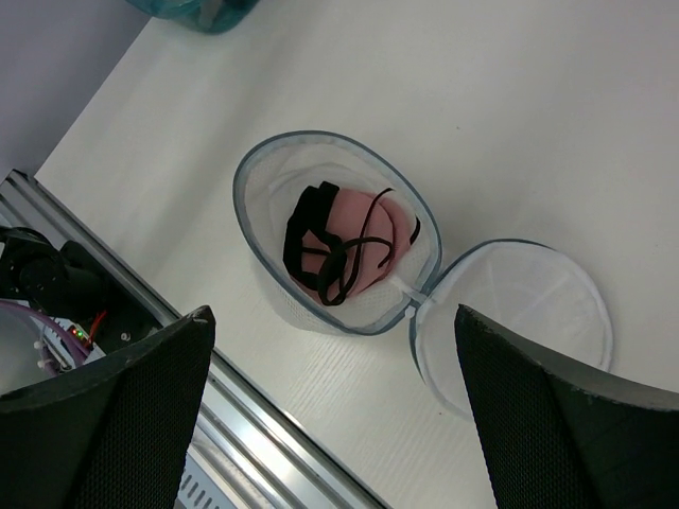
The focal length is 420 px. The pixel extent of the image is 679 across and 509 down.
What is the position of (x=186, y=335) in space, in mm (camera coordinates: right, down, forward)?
(-44, 23, 120)

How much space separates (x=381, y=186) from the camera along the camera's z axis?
426mm

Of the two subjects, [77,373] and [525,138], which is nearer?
[77,373]

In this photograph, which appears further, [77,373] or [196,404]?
[196,404]

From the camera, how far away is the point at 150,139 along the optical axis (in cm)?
58.8

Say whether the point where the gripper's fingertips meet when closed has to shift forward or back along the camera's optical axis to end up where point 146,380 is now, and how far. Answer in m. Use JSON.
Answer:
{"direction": "back", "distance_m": 0.053}

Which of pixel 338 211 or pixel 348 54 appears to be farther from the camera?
pixel 348 54

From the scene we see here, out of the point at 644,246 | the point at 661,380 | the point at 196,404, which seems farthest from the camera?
the point at 644,246

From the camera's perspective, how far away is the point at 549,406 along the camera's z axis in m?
0.083

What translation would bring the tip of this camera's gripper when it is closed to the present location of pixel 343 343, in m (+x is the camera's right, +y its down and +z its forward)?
(0.008, 0.068, 0.271)

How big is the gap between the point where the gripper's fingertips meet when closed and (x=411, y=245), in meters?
0.212

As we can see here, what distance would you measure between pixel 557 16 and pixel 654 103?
0.140 metres

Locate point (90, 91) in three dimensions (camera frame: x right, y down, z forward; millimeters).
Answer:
(-417, -277, 695)

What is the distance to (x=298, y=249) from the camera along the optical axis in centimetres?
42.7

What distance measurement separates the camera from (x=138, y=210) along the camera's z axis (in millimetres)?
559

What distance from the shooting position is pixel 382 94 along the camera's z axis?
1.587 ft

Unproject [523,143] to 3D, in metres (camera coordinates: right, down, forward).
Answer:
(0.187, -0.113, 0.415)

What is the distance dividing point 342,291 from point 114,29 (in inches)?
25.00

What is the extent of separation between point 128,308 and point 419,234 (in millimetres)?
368

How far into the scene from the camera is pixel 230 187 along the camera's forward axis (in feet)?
1.699

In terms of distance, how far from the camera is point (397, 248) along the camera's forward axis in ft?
1.150

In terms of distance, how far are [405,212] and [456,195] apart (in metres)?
0.085

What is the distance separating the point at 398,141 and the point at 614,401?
0.423 meters

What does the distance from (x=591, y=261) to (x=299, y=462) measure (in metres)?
0.332

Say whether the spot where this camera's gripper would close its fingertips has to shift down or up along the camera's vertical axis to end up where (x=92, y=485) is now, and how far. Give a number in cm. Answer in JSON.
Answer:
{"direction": "down", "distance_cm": 2.1}

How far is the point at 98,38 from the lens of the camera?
66.3 centimetres

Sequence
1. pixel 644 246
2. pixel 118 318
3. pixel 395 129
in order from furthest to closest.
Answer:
pixel 118 318
pixel 395 129
pixel 644 246
